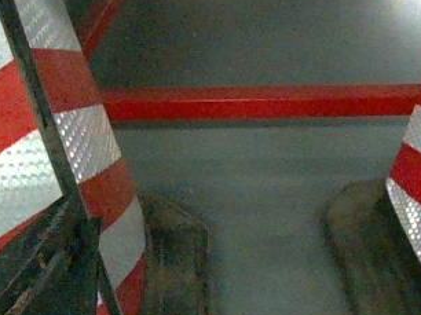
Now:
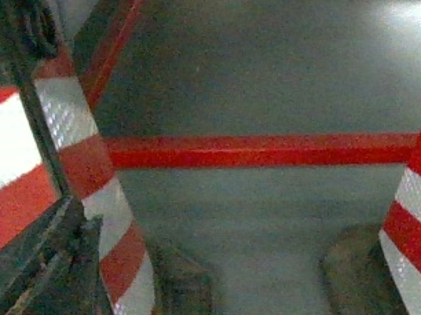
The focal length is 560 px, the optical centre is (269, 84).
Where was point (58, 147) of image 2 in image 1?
[32, 45]
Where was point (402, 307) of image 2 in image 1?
[411, 255]
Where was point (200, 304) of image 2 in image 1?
[194, 255]
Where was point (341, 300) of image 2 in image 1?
[346, 253]
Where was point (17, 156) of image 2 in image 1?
out of view
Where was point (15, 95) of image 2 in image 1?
out of view
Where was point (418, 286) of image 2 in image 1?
out of view
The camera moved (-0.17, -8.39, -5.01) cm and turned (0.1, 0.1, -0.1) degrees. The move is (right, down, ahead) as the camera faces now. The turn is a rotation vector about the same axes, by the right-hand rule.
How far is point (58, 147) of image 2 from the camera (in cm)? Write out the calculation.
Match in image 1: (32, 45)
Lens distortion: small
Without the rotation = (32, 45) rotated by (-0.1, -0.1, 0.1) degrees = (31, 46)
Parallax in y = 46 - 147 = -101 px
Pixels from centre = 46 - 84 = -38 px
Depth = (focal length * move down - pixels from centre * move ahead) / parallax = (560 * (-8.39) - (-38) * (-5.01)) / (-101) = (-4698.4 - 190.38) / (-101) = -4888.78 / (-101) = 48.4 cm
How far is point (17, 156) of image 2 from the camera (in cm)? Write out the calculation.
Match in image 1: out of view, so can't triangulate
Depth: about 45.8 cm
